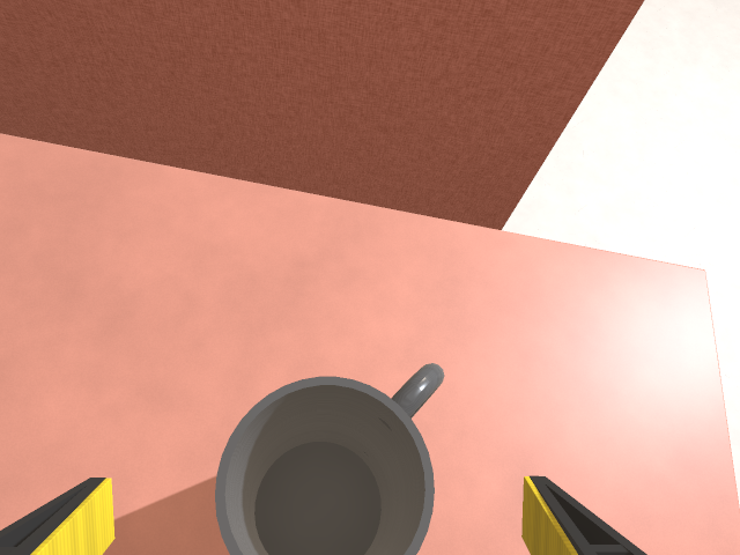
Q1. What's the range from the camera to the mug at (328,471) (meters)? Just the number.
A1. 0.274

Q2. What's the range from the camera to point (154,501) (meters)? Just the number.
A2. 0.263

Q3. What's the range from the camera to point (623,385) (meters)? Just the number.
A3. 0.316

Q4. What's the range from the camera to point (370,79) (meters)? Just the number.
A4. 0.702

